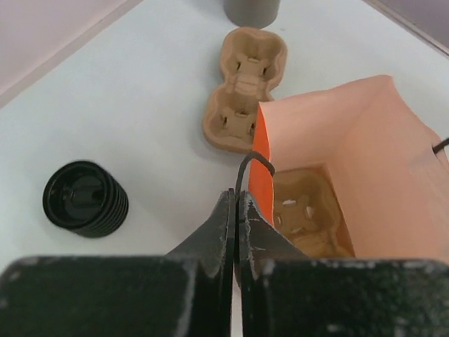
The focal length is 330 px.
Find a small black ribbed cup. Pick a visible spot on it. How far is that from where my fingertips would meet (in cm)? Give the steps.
Where the fingertips would meet: at (236, 197), depth ≈ 14.9 cm
Small black ribbed cup: at (86, 202), depth ≈ 43.0 cm
Forward = object depth − fingertip depth = 43.0 − 14.9 = 28.1 cm
Right of the fingertips ≈ -19.9 cm
Down from the fingertips ≈ 4.0 cm
Total distance = √(forward² + right² + down²) = √(28.1² + (-19.9)² + 4.0²) = 34.7 cm
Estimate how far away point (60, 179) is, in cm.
43.0
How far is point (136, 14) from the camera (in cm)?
62.1
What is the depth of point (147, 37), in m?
0.606
